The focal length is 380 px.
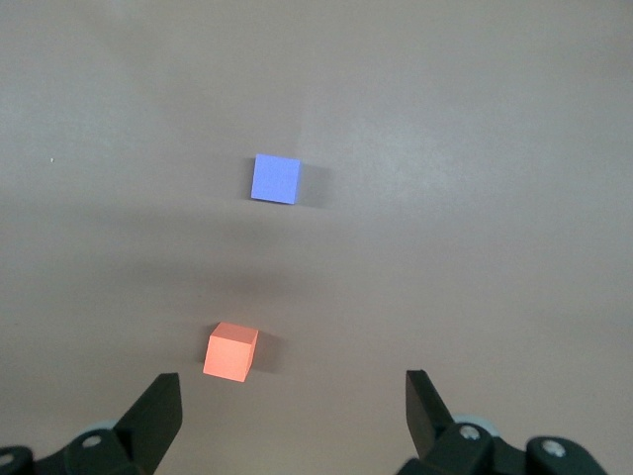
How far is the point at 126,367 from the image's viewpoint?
623mm

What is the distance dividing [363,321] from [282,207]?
219mm

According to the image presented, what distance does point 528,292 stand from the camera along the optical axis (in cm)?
59.4

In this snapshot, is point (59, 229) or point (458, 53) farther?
point (59, 229)

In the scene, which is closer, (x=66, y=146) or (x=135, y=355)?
(x=66, y=146)

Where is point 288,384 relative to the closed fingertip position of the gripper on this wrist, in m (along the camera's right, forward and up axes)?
(-0.039, 0.459, -0.177)

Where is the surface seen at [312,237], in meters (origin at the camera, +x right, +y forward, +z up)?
(-0.010, 0.589, 0.003)

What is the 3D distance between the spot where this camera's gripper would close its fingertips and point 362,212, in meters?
0.44

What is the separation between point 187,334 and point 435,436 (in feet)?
1.86

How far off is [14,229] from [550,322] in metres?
0.86

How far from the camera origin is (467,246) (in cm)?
58.6

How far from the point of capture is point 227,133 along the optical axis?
570mm

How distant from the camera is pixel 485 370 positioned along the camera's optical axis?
61.2cm

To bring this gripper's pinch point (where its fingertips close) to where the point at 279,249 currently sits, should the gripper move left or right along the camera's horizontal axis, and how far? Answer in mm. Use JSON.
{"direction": "left", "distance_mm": 50}

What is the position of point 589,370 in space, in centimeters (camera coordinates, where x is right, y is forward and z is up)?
(43.5, 60.8, -21.1)

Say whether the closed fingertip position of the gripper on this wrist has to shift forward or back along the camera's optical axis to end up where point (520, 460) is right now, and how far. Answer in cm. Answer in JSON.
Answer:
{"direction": "back", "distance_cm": 6.5}

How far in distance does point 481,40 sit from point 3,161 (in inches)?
28.97

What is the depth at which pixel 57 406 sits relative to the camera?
0.63 m

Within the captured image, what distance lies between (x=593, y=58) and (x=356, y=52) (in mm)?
341

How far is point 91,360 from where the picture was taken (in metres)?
0.62

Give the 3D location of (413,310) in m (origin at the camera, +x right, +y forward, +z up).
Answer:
(0.149, 0.601, -0.112)

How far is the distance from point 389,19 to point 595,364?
0.62 metres

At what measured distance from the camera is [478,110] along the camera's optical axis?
1.831 feet

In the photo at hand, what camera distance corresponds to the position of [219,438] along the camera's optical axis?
25.12 inches

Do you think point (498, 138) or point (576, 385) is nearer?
point (498, 138)
